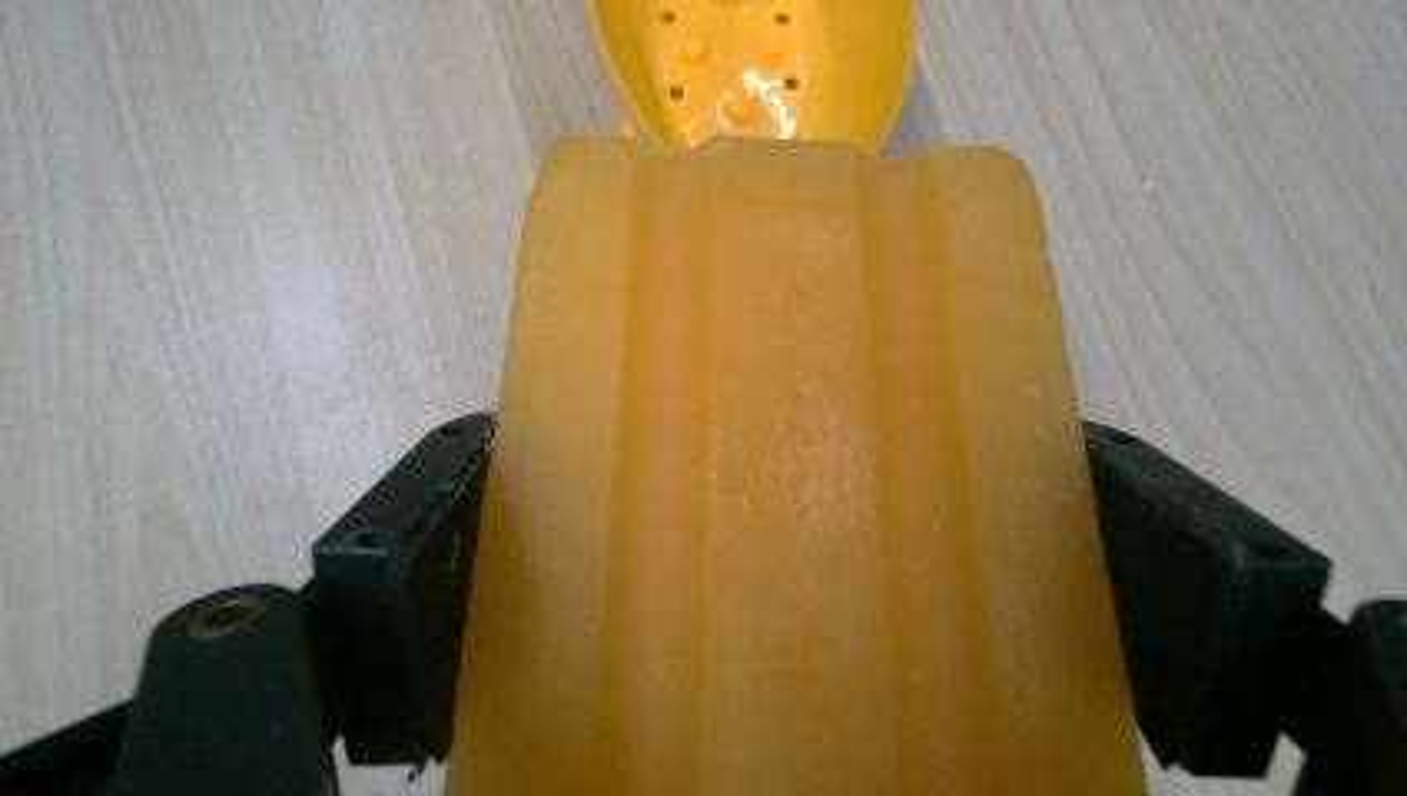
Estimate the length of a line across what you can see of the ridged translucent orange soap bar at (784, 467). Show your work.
Actual size ≈ 6.5 cm
Opposite edges: (492, 467), (1083, 467)
Size in the image = 1083 − 492 = 591 px
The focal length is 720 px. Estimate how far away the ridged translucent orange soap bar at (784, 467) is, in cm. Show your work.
Depth = focal length × actual size ÷ size in the image = 720 × 6.5 ÷ 591 = 7.9 cm
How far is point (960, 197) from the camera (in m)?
0.090
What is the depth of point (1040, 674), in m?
0.072
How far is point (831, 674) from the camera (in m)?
0.072
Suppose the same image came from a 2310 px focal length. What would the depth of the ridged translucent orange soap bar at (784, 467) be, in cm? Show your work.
Depth = focal length × actual size ÷ size in the image = 2310 × 6.5 ÷ 591 = 25.4 cm
